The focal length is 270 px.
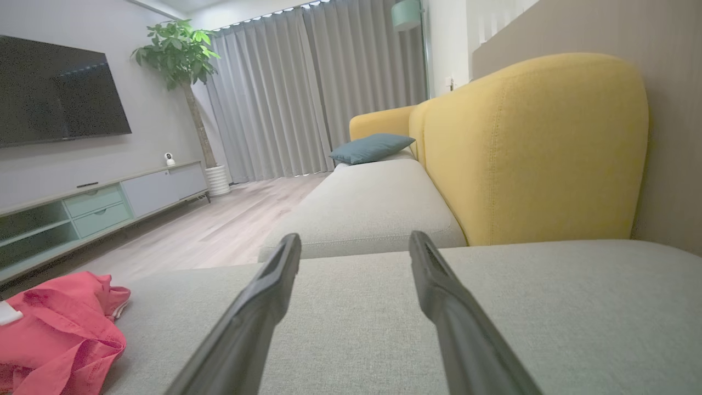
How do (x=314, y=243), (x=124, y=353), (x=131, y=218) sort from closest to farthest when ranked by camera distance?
(x=124, y=353) < (x=314, y=243) < (x=131, y=218)

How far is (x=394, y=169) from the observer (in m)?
1.322

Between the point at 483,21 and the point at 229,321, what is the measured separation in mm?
1964

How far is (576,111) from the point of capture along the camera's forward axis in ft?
1.524

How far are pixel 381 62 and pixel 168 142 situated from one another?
2726 mm

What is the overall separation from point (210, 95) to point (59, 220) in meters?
2.729

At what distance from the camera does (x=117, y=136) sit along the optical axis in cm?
246.8

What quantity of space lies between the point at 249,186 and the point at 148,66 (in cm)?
172.2

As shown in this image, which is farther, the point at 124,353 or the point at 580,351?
the point at 124,353

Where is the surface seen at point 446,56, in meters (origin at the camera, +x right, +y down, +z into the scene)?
(0.766, -1.307, 2.141)

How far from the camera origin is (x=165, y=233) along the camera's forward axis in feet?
7.285

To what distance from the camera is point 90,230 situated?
186.3 centimetres

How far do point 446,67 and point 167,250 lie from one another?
2.555m

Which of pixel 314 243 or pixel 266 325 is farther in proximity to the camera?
pixel 314 243

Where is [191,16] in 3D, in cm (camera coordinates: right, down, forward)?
(-211.8, -270.3, 347.2)

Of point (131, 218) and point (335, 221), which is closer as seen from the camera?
point (335, 221)

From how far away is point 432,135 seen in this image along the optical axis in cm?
119.1

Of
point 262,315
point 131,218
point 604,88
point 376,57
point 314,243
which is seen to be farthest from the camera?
point 376,57

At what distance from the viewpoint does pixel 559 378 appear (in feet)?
0.728

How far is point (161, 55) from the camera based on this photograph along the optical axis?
2.789 m

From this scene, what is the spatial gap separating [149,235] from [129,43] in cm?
203.6

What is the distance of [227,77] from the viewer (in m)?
3.680

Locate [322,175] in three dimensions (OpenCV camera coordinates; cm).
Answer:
(-39.6, -60.4, 368.6)
